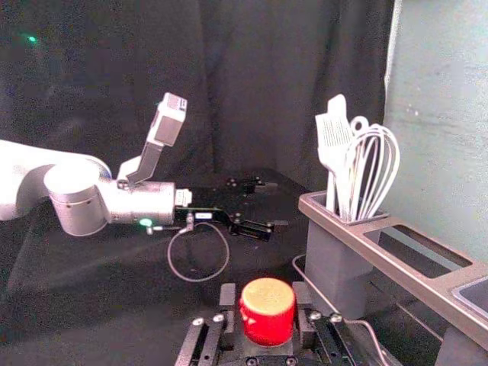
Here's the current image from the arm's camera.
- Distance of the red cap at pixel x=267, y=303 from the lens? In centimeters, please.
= 13.9
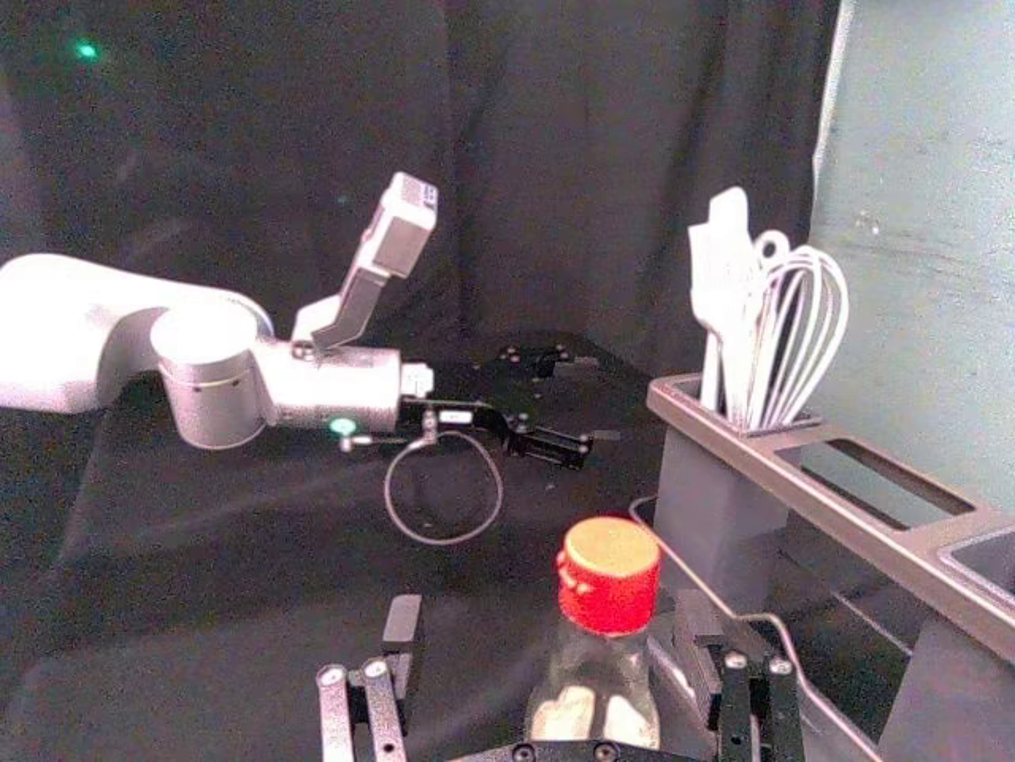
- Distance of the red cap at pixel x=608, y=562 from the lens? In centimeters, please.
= 18.0
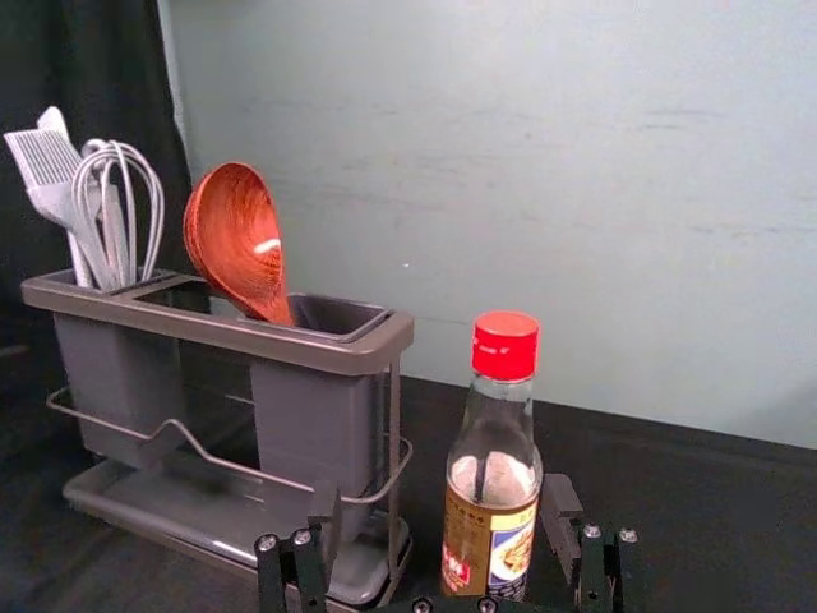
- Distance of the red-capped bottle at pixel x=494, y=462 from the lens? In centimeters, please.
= 22.1
